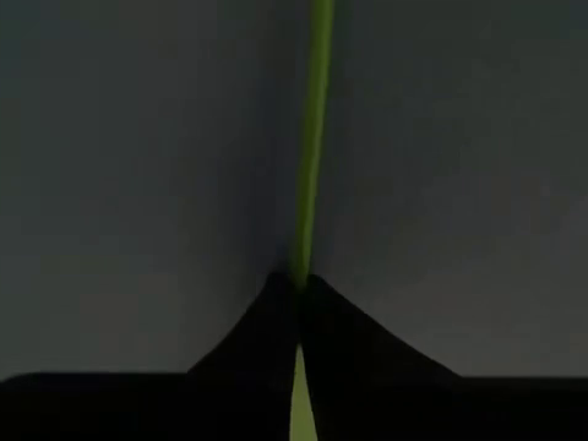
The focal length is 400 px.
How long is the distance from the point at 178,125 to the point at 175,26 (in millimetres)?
20

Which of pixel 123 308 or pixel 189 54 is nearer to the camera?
pixel 189 54

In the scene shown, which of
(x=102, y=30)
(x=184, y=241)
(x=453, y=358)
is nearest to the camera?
(x=102, y=30)

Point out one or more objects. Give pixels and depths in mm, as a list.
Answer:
- green stem (308, 147): 92 mm

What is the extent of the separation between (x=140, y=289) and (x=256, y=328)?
0.158 ft

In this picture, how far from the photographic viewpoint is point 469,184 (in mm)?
98

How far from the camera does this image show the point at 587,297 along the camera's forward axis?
0.113 meters

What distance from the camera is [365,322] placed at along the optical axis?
0.255ft

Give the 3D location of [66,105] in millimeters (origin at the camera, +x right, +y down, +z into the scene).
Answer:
(-51, -26, 85)

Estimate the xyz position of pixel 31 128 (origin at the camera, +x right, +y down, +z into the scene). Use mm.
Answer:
(-60, -21, 86)

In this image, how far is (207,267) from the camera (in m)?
0.104

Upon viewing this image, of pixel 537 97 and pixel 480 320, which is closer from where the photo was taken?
pixel 537 97

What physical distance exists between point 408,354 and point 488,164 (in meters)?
0.052

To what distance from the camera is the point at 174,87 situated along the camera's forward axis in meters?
0.084

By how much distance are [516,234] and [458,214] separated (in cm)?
1.6

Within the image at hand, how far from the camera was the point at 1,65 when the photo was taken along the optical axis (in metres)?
0.080

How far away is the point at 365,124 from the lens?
0.090 m

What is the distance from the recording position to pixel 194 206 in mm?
96
